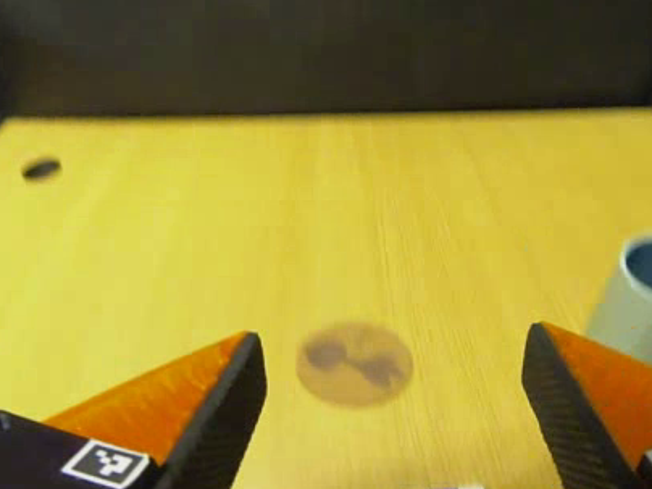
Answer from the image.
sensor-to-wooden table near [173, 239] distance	46.3 centimeters
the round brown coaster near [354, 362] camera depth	35.8 centimeters
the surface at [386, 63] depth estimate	60.6 centimeters
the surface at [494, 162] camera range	56.6 centimeters
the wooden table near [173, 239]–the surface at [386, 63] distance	36.2 centimeters
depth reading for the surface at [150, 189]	52.6 centimeters
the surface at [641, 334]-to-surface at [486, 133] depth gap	34.9 centimeters
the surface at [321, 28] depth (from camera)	56.4 centimeters
